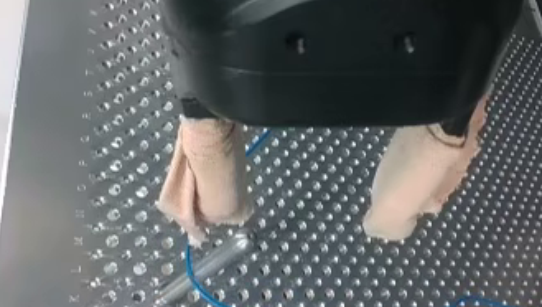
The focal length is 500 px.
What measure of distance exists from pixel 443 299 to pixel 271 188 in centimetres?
20.2

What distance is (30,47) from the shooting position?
40.8cm

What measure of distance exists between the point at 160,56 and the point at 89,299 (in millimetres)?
219

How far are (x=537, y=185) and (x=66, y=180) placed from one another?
54.3cm

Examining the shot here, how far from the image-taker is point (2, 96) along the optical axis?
0.381 meters

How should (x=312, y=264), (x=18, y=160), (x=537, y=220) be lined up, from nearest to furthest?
(x=18, y=160)
(x=312, y=264)
(x=537, y=220)

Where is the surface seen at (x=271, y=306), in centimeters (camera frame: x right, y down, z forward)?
(0.0, 12.2, 39.7)

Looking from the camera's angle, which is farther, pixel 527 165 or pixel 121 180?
pixel 527 165

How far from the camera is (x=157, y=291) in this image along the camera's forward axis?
0.365 meters

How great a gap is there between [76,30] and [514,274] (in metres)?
0.498

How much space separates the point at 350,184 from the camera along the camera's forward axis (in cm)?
48.6

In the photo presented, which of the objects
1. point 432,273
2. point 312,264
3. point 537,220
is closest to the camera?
point 312,264

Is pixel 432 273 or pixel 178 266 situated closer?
pixel 178 266

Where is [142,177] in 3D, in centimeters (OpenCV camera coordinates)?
(-10.1, 1.9, 39.8)

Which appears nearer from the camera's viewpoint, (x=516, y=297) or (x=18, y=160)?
(x=18, y=160)

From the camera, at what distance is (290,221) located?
43.7cm

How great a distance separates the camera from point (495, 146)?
0.616 meters

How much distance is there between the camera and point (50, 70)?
0.406m

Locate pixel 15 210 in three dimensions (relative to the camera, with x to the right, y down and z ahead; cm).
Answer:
(-17.6, 3.9, 35.0)

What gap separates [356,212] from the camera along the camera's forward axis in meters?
0.478

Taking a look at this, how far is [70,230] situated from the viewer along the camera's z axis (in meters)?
0.359

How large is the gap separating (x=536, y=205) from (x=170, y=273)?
0.458 meters

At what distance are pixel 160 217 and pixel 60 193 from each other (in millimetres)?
74
